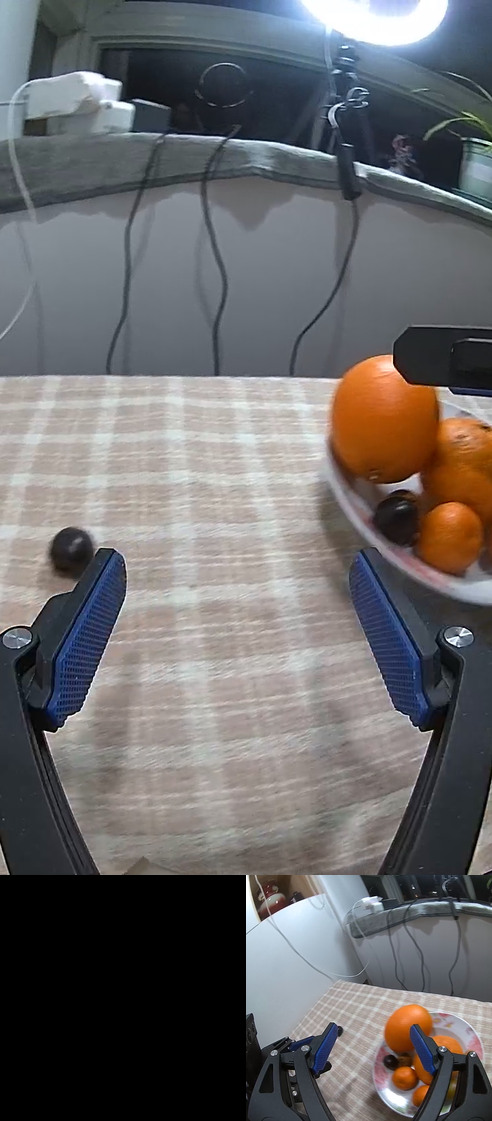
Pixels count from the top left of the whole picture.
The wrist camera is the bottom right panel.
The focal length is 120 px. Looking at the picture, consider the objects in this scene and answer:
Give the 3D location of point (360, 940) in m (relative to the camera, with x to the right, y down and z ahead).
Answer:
(-0.042, -0.258, 0.481)

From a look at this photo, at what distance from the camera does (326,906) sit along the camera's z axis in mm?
368

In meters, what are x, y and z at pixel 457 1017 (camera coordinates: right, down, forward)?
(0.149, 0.035, 0.155)

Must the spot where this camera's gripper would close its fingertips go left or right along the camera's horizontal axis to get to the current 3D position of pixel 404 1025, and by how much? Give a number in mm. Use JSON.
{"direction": "right", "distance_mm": 39}

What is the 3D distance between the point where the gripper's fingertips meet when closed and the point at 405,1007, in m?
0.057

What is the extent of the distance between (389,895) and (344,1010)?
1.076m

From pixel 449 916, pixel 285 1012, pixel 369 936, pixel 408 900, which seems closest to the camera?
pixel 449 916

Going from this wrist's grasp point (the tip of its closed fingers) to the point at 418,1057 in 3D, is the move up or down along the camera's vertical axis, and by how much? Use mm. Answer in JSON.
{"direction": "down", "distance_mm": 47}

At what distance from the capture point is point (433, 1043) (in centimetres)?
7.8

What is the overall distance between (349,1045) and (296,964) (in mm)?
332

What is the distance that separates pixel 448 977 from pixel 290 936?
605mm

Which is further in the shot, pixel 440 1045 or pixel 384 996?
pixel 384 996

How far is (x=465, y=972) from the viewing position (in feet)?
0.998

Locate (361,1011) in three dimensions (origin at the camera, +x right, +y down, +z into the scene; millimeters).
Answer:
(-19, 36, 307)

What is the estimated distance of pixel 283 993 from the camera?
331 millimetres

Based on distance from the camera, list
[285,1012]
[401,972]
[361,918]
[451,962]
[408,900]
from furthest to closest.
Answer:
1. [408,900]
2. [401,972]
3. [361,918]
4. [285,1012]
5. [451,962]

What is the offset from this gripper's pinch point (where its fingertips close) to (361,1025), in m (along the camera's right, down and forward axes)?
(-0.022, 0.033, 0.144)

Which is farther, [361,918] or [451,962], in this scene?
[361,918]

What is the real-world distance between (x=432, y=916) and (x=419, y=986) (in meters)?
0.316

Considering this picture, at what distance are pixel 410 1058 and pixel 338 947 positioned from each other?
499mm

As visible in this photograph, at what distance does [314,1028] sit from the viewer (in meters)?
0.330

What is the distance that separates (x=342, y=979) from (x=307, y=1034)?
0.986 feet

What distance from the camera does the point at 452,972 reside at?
0.341 meters

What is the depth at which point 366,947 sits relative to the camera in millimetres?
493

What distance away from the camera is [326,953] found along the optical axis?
43.7 cm

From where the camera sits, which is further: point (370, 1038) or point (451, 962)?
point (451, 962)

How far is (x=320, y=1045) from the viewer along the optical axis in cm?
7.9
